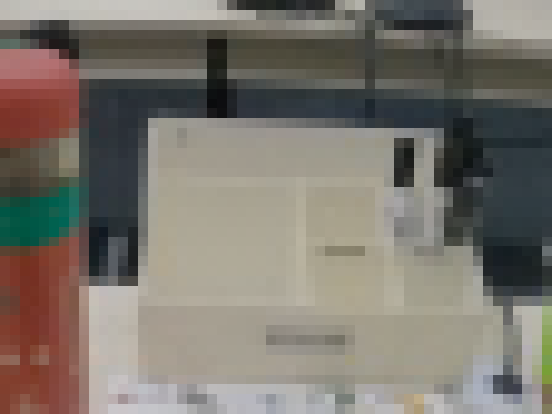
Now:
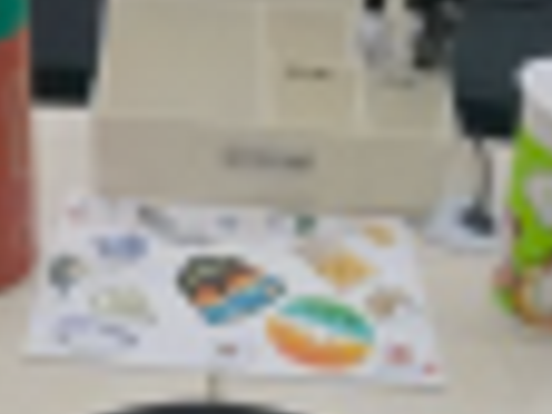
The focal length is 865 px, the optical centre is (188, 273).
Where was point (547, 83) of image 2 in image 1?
out of view
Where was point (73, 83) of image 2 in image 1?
[91, 236]
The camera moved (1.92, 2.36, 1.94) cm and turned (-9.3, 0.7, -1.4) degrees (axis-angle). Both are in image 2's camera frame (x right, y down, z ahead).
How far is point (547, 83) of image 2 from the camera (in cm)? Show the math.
Match in image 1: out of view, so can't triangulate
Depth ≈ 39.6 cm
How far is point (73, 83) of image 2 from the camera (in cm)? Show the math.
Match in image 1: (91, 236)
Lens distortion: small
Without the rotation = (91, 236) rotated by (9.3, -0.7, 1.4) degrees = (81, 90)
Parallax in x = 81 − 73 = 8 px, too small to triangulate
Depth ≈ 208.6 cm
